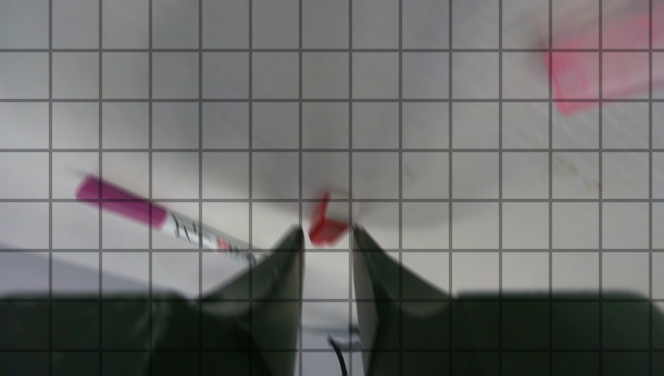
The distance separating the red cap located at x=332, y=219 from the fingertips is 1.4 centimetres.
